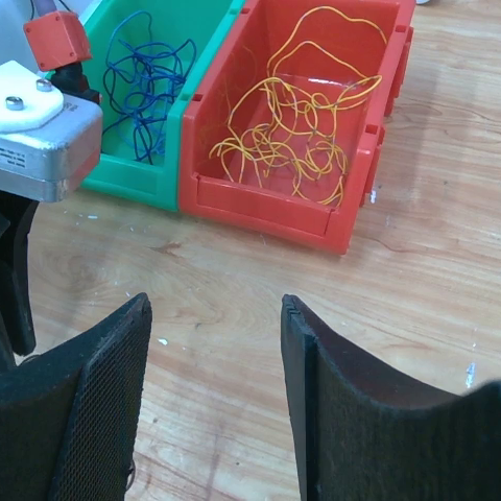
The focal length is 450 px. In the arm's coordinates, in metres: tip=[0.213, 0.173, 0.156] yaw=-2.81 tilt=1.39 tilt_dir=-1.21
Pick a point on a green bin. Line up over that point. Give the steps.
Green bin: at (197, 20)
Spot straight below the gripper: (266, 397)
Error right in the image ≈ -0.042 m
Error up in the image ≈ 0.299 m
Image right, in the arm's axes = (cos(yaw), sin(yaw)) = (cos(-2.81), sin(-2.81)) = (-0.946, -0.326)
Image up, in the arm's axes = (-sin(yaw), cos(yaw)) = (0.326, -0.946)
Move = error right * image right + error up * image up = -0.042 * (-0.946, -0.326) + 0.299 * (0.326, -0.946) = (0.137, -0.269) m
Target = tip + move = (0.213, 0.173) + (0.137, -0.269) = (0.350, -0.096) m
Length of the move = sqrt(0.137^2 + (-0.269)^2) = 0.302 m
Already lined up (within 0.02 m)? 0.302 >= 0.02, so no
